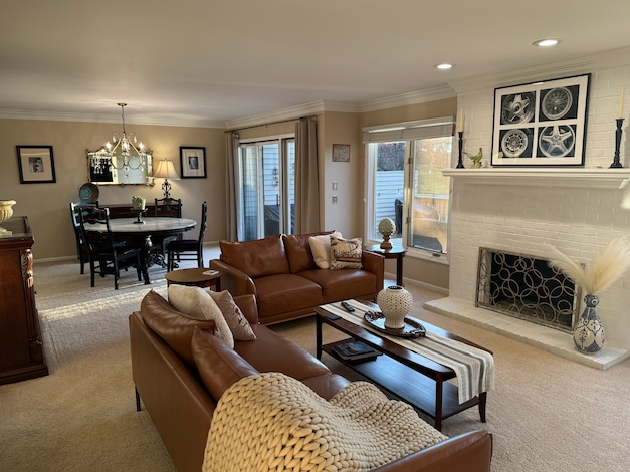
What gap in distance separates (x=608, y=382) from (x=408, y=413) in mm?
2301

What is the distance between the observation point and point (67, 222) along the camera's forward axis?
728 centimetres

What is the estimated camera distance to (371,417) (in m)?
1.66

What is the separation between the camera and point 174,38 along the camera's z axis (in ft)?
9.95

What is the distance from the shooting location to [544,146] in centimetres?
393

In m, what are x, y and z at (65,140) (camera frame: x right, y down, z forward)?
(-4.10, -1.58, 7.13)

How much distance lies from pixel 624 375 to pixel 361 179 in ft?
12.9

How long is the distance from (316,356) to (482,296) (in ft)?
6.92

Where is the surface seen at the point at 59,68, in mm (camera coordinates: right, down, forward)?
(-2315, -1517, 3928)

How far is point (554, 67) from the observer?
377cm

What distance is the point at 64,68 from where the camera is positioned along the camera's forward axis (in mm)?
3929

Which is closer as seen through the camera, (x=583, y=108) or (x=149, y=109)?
(x=583, y=108)

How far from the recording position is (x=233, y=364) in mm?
1666

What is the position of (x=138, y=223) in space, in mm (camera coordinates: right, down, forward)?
(-2477, -176, 6081)

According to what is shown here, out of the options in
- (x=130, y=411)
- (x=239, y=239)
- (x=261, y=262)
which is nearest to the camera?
(x=130, y=411)

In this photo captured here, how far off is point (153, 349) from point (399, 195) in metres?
4.34

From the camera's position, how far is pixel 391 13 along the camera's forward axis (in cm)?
255

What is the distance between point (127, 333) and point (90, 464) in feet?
6.13

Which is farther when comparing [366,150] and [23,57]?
[366,150]

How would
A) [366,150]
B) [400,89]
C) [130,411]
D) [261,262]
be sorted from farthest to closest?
[366,150] > [400,89] > [261,262] > [130,411]

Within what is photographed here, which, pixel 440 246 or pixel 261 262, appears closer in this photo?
pixel 261 262

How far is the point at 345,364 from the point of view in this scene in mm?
2979

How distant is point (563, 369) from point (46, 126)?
7697 millimetres
